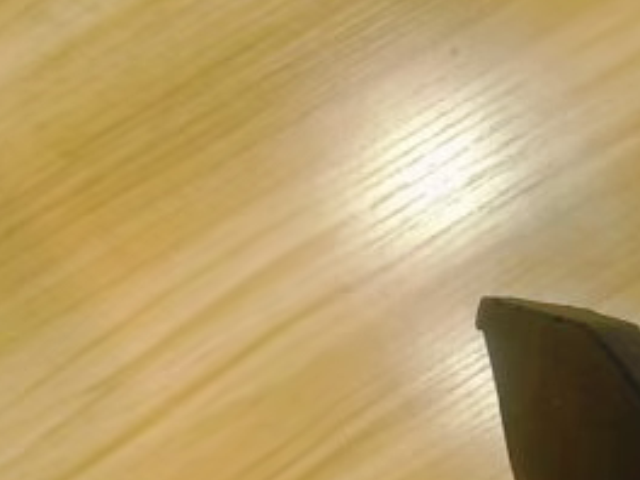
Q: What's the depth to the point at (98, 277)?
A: I'd estimate 24 centimeters.
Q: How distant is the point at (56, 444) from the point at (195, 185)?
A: Around 10 centimeters, point to point.
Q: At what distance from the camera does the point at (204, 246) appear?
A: It's about 25 centimeters away.
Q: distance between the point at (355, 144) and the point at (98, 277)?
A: Just about 10 centimeters.
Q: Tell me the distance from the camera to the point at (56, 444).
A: Its depth is about 23 centimeters.
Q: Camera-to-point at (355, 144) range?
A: 26 centimeters from the camera.
